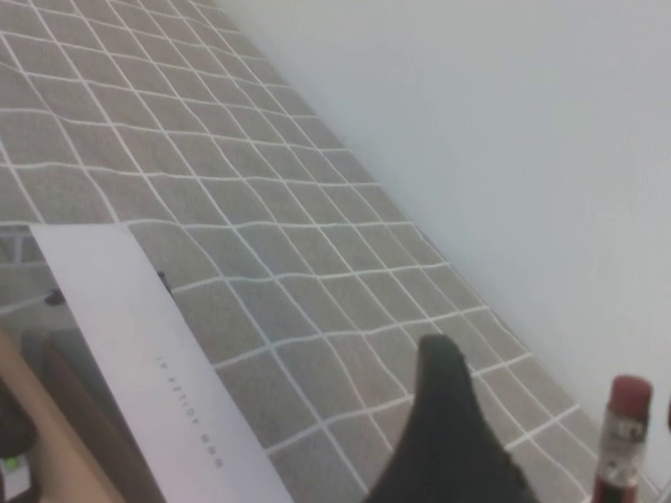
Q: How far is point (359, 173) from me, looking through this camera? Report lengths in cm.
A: 53.9 centimeters
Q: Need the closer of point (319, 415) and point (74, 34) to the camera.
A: Point (319, 415)
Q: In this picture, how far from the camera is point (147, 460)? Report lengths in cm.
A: 21.6 centimeters
